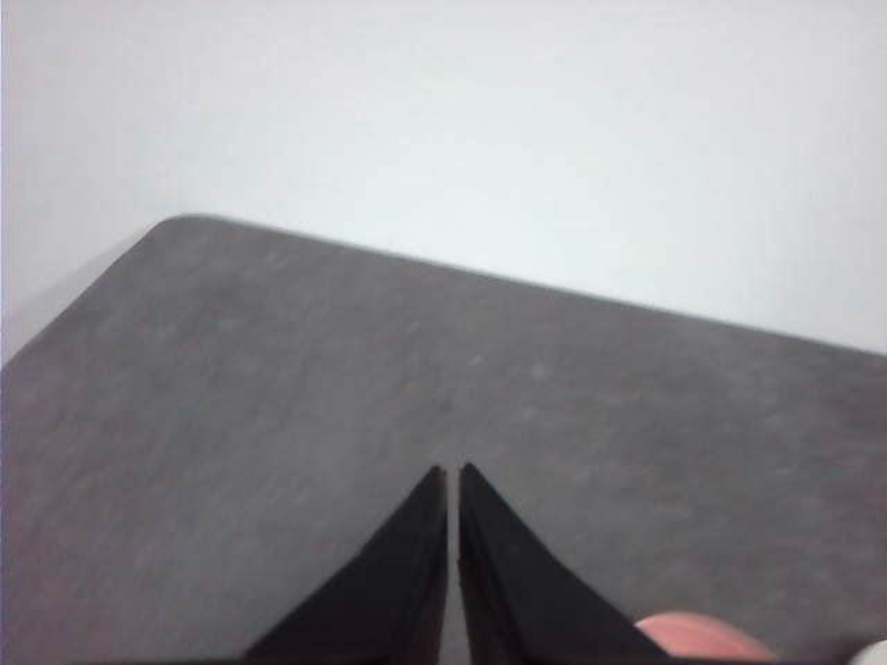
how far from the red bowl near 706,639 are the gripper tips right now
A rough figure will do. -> The gap is 31 centimeters.
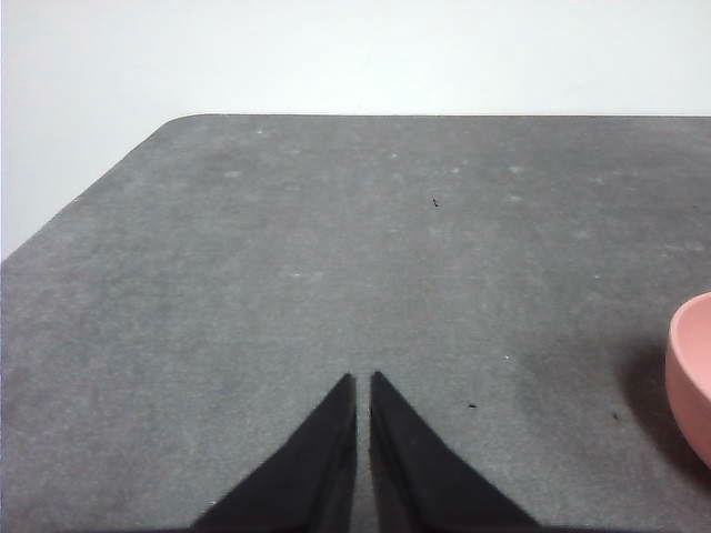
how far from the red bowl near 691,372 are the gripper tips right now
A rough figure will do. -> The gap is 16 centimeters.
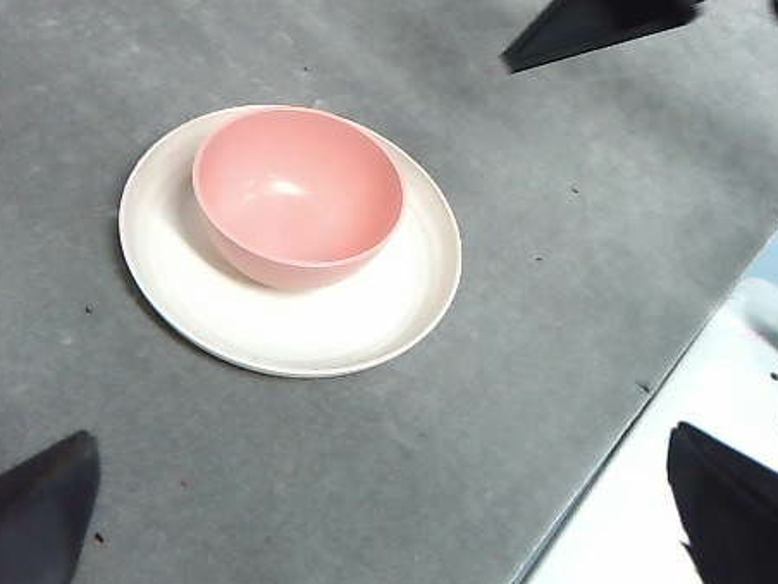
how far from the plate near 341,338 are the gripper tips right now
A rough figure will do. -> The gap is 32 centimeters.
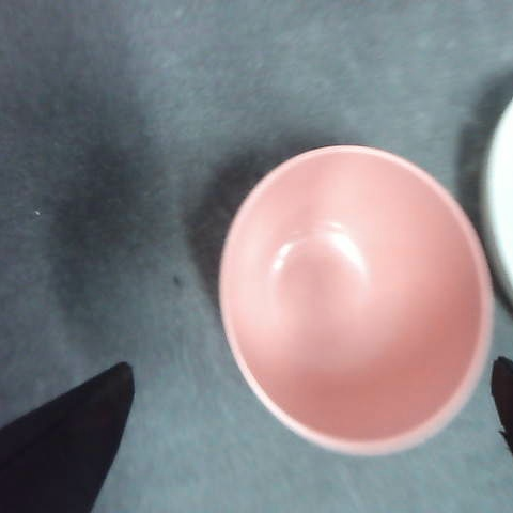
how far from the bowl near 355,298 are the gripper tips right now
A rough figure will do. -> The gap is 13 centimeters.
